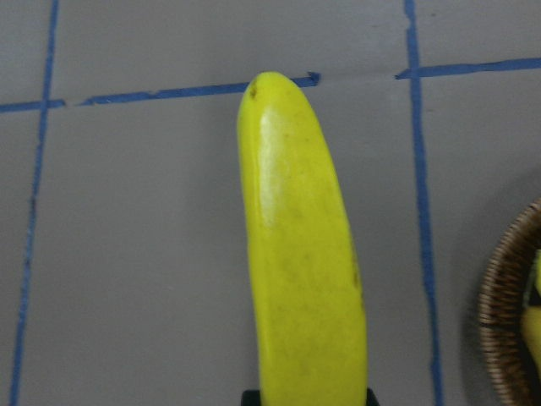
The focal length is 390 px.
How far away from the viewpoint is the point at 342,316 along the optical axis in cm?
12.1

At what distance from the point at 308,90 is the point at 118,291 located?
0.893 feet

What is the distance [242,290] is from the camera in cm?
36.2

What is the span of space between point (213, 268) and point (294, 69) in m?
0.211

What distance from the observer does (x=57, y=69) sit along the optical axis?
17.62 inches

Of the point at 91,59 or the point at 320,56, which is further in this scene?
the point at 91,59

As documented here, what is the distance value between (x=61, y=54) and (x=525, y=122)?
0.486 m

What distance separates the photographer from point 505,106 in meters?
0.342

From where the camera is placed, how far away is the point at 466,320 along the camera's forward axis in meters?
0.319

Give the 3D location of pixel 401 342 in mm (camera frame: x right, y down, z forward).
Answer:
(109, 117, 327)

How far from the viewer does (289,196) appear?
126 mm

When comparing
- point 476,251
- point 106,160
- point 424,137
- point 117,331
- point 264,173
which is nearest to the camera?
point 264,173

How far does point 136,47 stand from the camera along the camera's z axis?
16.98 inches

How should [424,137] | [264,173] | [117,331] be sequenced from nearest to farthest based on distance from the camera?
1. [264,173]
2. [424,137]
3. [117,331]

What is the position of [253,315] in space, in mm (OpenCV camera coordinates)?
(-17, 103, 356)

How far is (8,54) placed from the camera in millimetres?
466

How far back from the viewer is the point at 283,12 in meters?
0.402

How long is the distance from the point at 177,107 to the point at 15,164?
0.651 feet

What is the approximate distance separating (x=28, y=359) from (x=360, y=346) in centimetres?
40.2

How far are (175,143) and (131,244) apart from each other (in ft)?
0.364

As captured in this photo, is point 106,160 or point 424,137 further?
point 106,160

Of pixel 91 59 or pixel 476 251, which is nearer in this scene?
pixel 476 251

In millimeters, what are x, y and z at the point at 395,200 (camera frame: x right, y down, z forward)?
(110, -1, 347)
